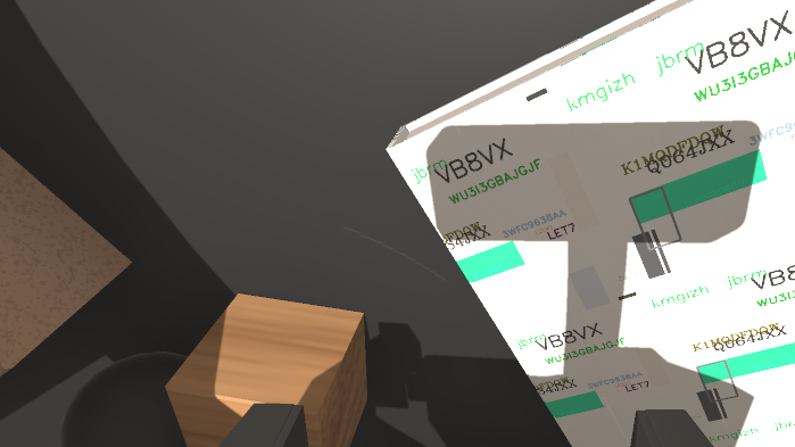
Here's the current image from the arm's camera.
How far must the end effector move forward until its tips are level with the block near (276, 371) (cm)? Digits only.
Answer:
5.0
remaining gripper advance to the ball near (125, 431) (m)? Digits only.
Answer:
0.051
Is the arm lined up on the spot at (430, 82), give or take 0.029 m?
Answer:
no
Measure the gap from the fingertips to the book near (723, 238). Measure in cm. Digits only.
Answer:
8.4
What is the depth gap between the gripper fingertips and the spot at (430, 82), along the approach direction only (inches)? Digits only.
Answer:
2.3
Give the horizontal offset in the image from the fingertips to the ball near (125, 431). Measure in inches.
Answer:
4.5 to the left
